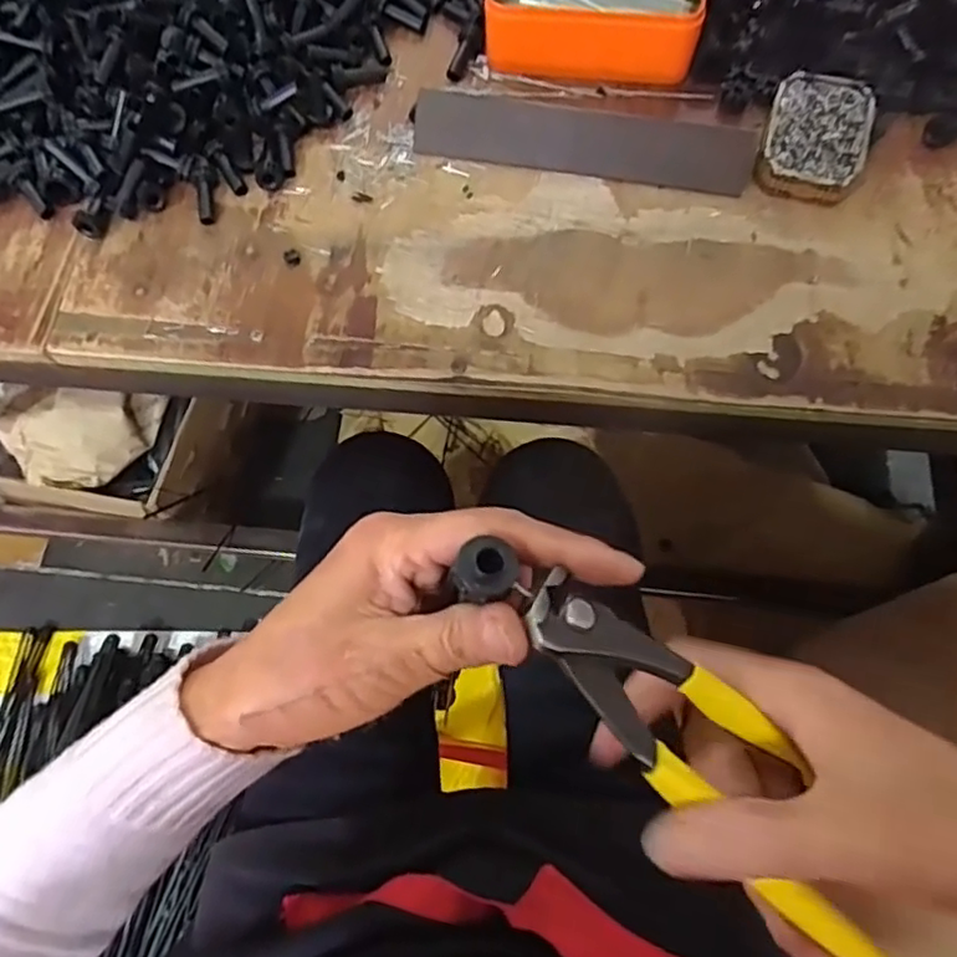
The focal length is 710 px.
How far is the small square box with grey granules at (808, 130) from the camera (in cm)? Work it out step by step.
Edges: (830, 75), (802, 199)
Physical size ~ 8.2 cm
Size in pixels = sqrt((830 - 802)**2 + (199 - 75)**2) = 127 px
Depth = focal length * physical size / size in pixels = 710 * 8.2 / 127 = 45.8 cm
